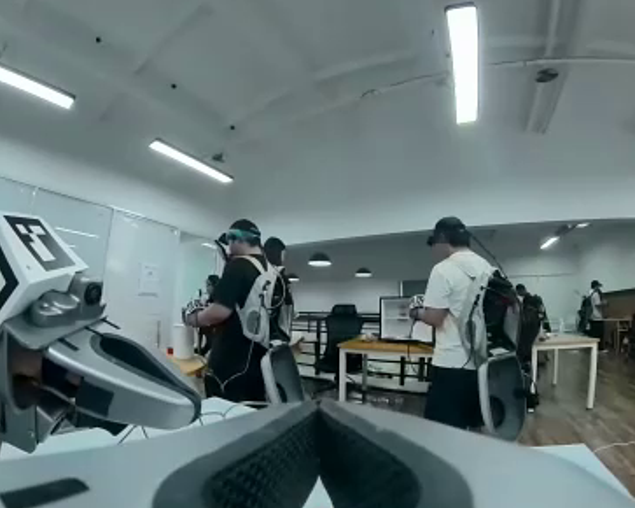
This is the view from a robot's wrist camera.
Estimate depth: the spot at pixel x=457, y=242. Measure in meters. Tell me briefly.
Answer: Somewhere near 1.46 meters.
Estimate depth: the spot at pixel x=104, y=272. Measure in meters. Tell me briefly.
Answer: Somewhere near 3.25 meters.
Estimate depth: the spot at pixel x=373, y=70. Measure in meters. Tell me briefly.
Answer: Somewhere near 2.64 meters.
Estimate depth: the spot at pixel x=333, y=144. Measure in meters. Tell me briefly.
Answer: Somewhere near 4.03 meters.
Estimate depth: the spot at pixel x=366, y=260. Measure in meters. Tell me briefly.
Answer: Somewhere near 5.53 meters.
Estimate depth: the spot at pixel x=427, y=349. Measure in meters. Tell me briefly.
Answer: Somewhere near 2.08 meters.
Estimate the distance from the camera to the spot at pixel x=189, y=417. Measure in meters. Answer in a sentence.
Answer: It's about 0.14 meters away.
Please determine how far apart the spot at pixel x=427, y=349 and the spot at pixel x=457, y=242 are. Measure in meters. Answer in a sentence.
Answer: The distance is about 1.08 meters.
